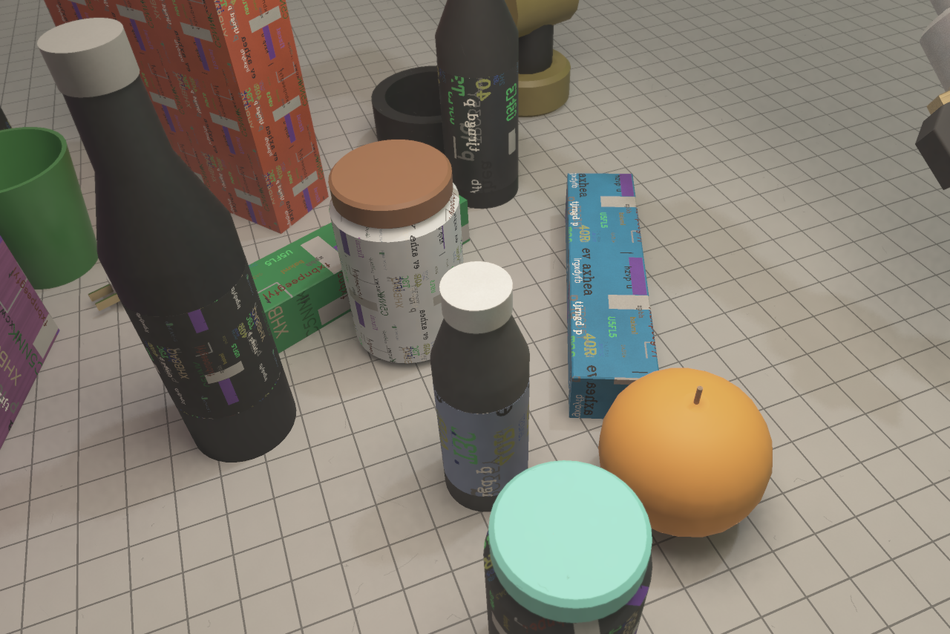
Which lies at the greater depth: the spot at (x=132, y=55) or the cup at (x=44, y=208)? cup at (x=44, y=208)
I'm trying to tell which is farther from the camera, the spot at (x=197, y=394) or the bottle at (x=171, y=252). spot at (x=197, y=394)
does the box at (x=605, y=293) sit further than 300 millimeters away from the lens Yes
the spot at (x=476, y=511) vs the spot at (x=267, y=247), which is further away spot at (x=267, y=247)
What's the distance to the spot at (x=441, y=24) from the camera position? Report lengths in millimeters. 490
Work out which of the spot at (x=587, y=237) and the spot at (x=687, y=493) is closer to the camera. spot at (x=687, y=493)
